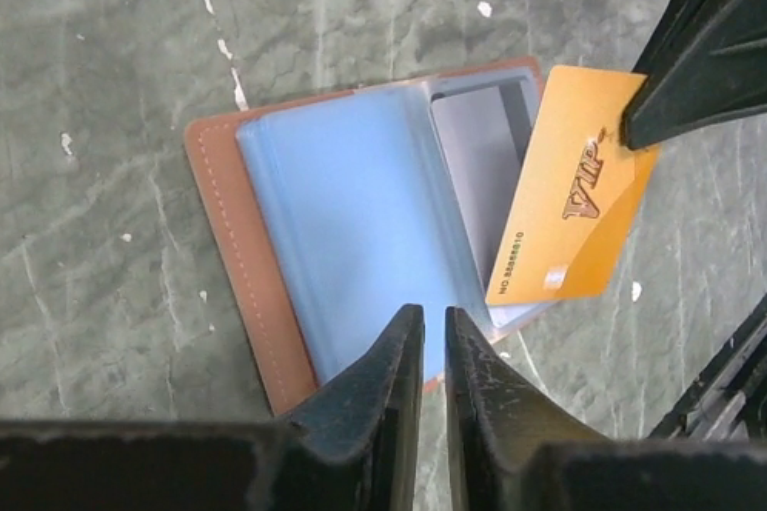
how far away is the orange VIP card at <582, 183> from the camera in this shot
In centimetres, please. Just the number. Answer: 19.7
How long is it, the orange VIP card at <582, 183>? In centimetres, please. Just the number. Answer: 8.2
